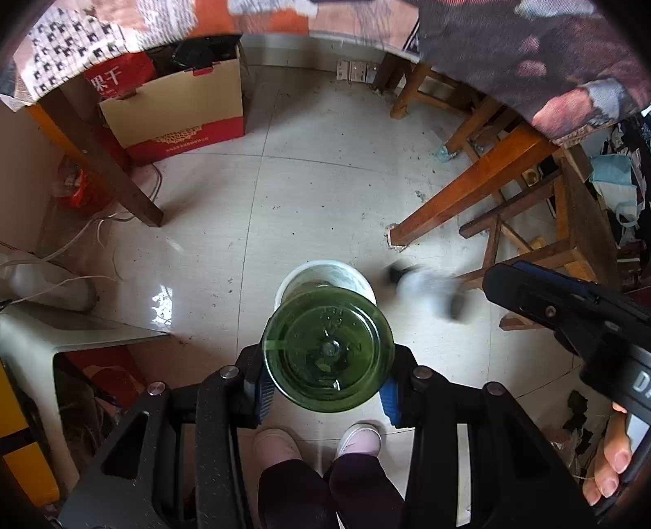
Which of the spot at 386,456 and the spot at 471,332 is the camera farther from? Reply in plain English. In terms of distance to the camera, between the spot at 386,456 and the spot at 471,332 the larger belongs to the spot at 471,332.
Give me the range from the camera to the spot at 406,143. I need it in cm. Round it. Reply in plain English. From the viewpoint of this photo, the spot at 406,143 is 77 cm away.
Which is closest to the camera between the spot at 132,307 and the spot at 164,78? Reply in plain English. Of the spot at 132,307 and the spot at 164,78, nearest the camera position is the spot at 164,78.
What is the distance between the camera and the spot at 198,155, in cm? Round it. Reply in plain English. The range from the camera to the spot at 198,155 is 62 cm.
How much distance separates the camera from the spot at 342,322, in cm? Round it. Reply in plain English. The spot at 342,322 sits 8 cm from the camera.
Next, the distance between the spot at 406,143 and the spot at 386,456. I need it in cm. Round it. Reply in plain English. The straight-line distance between the spot at 406,143 and the spot at 386,456 is 99 cm.
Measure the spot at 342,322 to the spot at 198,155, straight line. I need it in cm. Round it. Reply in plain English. Going straight from the spot at 342,322 to the spot at 198,155 covers 74 cm.
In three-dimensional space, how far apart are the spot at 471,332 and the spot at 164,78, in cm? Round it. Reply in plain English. The straight-line distance between the spot at 471,332 and the spot at 164,78 is 106 cm.
